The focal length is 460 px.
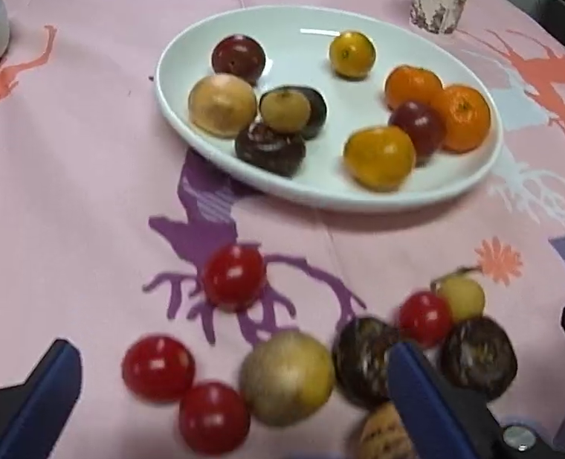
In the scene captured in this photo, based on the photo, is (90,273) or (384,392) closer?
(384,392)

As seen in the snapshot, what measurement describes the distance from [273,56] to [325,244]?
0.198 m

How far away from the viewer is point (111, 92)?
32.4 cm

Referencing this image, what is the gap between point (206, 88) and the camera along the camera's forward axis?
0.278 metres

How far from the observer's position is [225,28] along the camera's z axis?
0.364 metres

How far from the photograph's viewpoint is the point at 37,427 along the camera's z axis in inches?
3.09

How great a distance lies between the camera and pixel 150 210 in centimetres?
25.4

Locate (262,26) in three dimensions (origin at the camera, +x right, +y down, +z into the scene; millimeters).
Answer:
(-15, -181, 380)

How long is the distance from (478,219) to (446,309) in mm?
98

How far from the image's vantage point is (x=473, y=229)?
27.4 cm

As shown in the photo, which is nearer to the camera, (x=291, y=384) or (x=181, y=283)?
(x=291, y=384)

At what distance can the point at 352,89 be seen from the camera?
0.354m

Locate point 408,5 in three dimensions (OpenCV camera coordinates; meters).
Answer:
(0.158, -0.266, 0.489)

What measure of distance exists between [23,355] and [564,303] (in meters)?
0.305

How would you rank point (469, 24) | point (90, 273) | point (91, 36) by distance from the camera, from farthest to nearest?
point (469, 24)
point (91, 36)
point (90, 273)

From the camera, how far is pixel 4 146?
271 mm

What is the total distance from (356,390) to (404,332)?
3.8cm

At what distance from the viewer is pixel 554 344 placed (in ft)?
0.741

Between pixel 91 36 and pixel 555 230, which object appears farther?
pixel 91 36

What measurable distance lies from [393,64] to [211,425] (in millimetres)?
338

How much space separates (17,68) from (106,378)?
0.299 metres

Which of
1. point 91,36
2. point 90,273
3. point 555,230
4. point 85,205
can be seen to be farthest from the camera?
point 91,36

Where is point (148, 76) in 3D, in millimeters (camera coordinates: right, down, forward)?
(-105, -122, 339)
